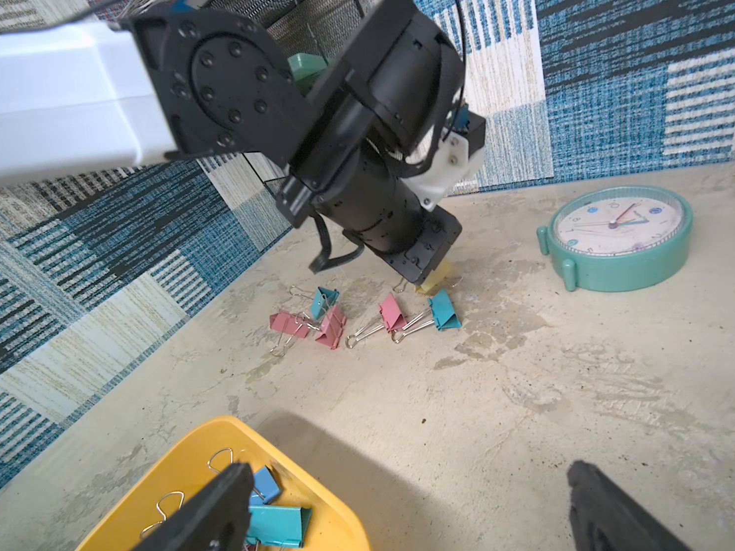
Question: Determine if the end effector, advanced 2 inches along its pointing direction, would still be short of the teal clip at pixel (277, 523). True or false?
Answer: True.

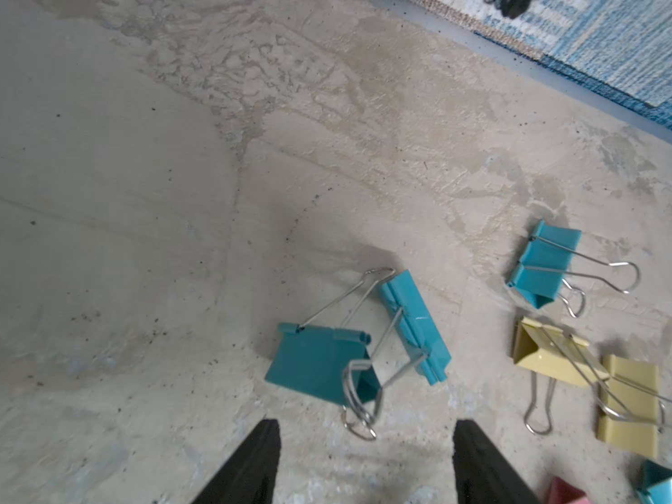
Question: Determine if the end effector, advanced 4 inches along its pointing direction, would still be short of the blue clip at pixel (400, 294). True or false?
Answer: False.

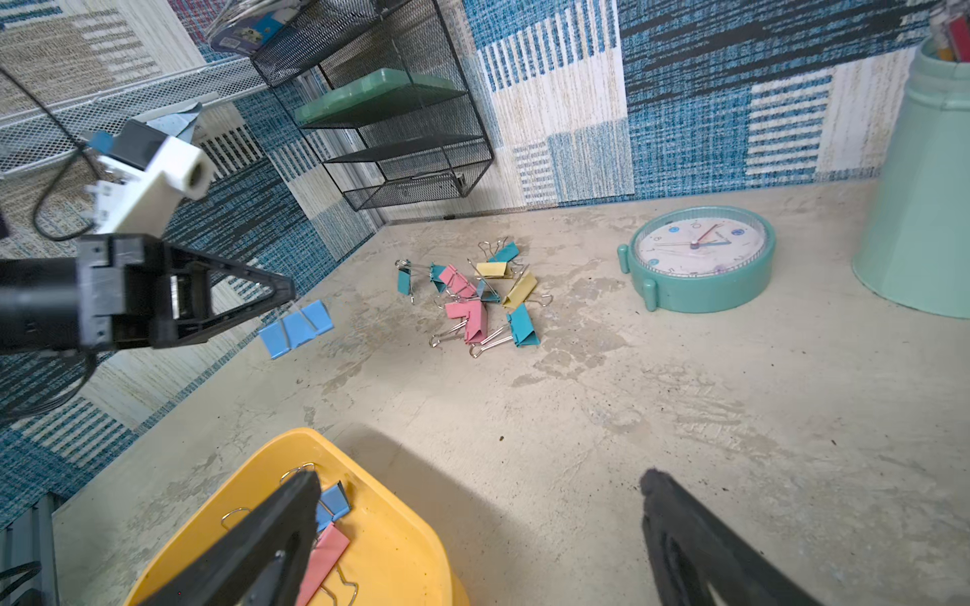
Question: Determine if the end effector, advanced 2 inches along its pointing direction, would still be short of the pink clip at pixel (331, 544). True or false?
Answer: True.

